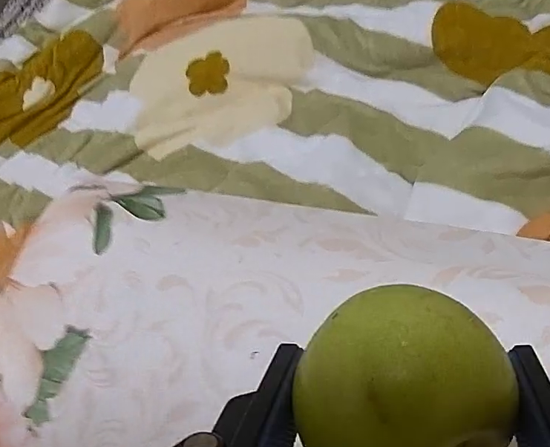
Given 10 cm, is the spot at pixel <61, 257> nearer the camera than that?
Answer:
no
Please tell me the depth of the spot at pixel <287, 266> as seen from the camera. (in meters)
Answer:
0.22 m
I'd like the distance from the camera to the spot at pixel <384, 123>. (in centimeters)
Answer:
48 cm
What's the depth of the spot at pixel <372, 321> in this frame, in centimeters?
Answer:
9 cm
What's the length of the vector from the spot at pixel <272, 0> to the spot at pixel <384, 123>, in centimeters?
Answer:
35 cm
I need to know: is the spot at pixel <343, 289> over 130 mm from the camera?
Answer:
yes
